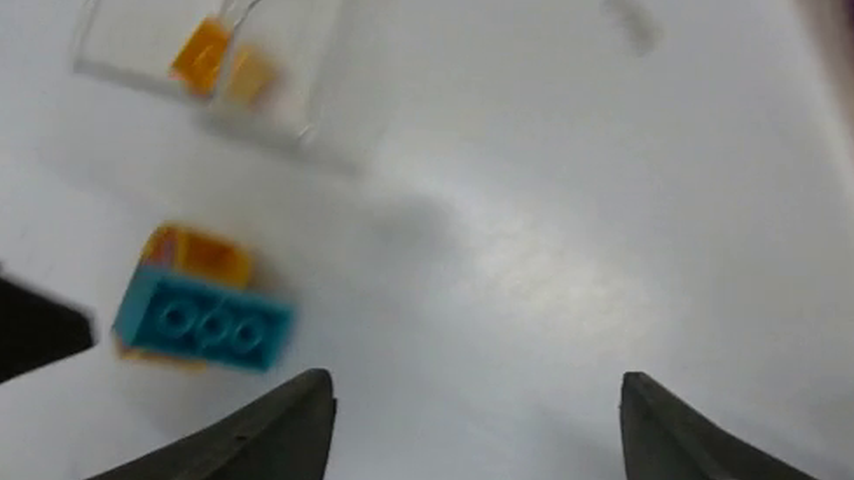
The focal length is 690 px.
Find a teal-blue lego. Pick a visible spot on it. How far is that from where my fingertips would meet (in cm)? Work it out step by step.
Where the fingertips would meet: at (474, 386), depth ≈ 14.9 cm
Teal-blue lego: at (180, 316), depth ≈ 27.1 cm
Forward = object depth - fingertip depth = 27.1 - 14.9 = 12.2 cm
Right of the fingertips ≈ -12.1 cm
Down from the fingertips ≈ -1.2 cm
Distance = sqrt(forward^2 + right^2 + down^2) = sqrt(12.2^2 + (-12.1)^2 + (-1.2)^2) = 17.2 cm
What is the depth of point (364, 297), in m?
0.30
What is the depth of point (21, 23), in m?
0.38
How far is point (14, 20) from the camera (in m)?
0.38
